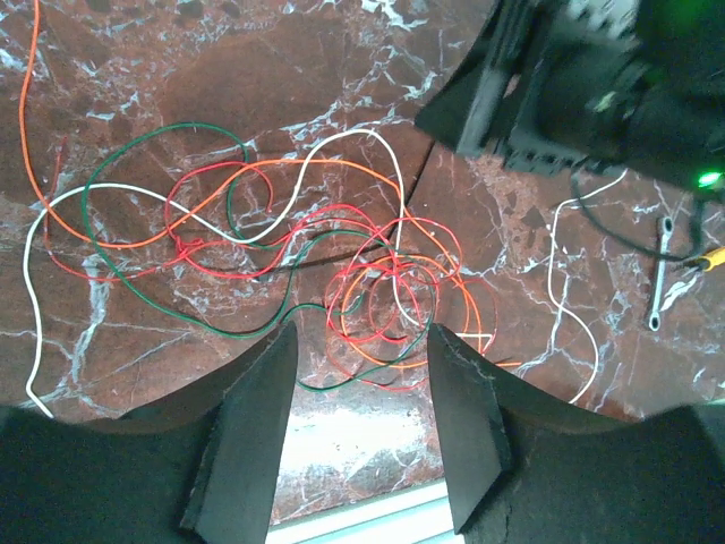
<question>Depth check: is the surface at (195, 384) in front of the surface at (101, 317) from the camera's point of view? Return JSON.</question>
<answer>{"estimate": true}</answer>
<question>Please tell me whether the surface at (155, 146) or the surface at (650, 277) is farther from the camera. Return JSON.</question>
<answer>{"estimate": "surface at (650, 277)"}</answer>
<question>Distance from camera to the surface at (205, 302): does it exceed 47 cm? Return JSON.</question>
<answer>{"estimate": false}</answer>
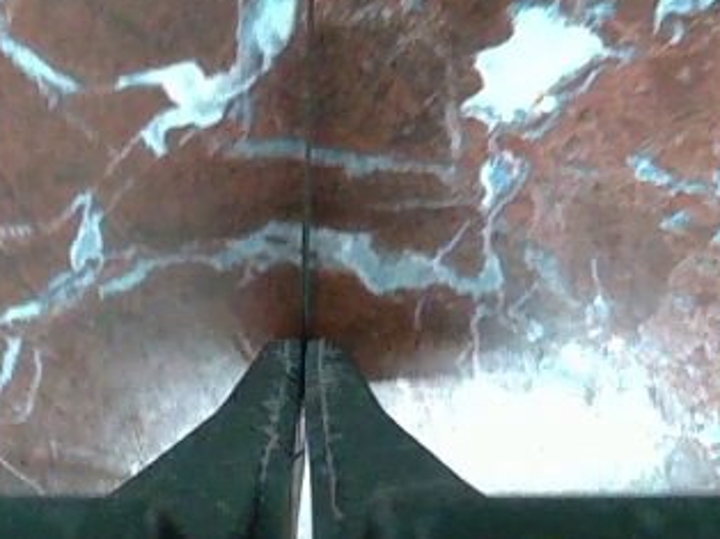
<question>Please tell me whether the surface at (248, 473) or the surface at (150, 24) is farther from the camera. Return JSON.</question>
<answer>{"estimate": "surface at (150, 24)"}</answer>
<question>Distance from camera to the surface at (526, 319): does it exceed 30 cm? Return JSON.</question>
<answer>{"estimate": false}</answer>
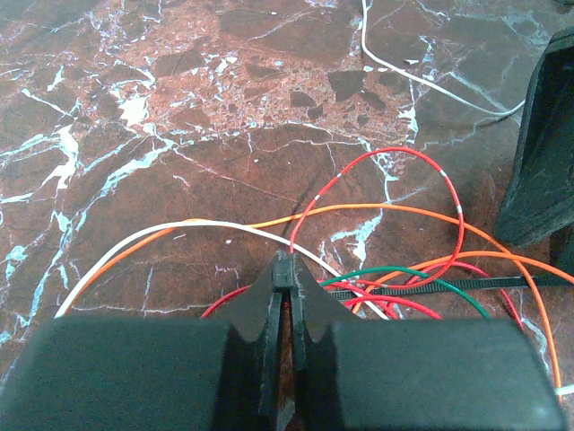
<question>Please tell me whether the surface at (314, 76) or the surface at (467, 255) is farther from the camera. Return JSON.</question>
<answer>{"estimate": "surface at (314, 76)"}</answer>
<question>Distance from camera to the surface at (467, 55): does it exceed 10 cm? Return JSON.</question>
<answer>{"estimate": true}</answer>
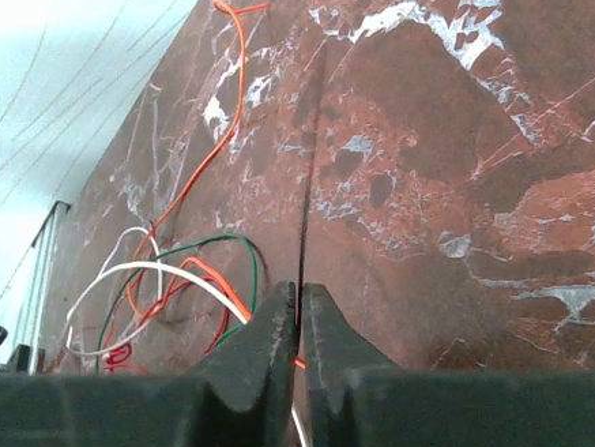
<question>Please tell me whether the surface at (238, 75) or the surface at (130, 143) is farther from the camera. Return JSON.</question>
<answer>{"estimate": "surface at (130, 143)"}</answer>
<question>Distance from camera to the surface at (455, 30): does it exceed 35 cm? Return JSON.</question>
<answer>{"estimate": false}</answer>
